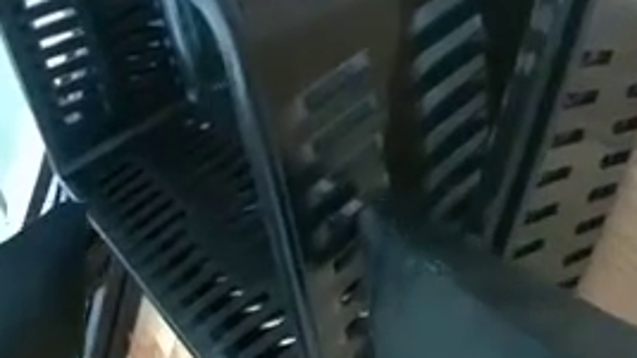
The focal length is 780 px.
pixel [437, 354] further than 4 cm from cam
yes

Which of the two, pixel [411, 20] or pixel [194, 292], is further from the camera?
pixel [194, 292]

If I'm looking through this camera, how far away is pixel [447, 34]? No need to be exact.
12 cm

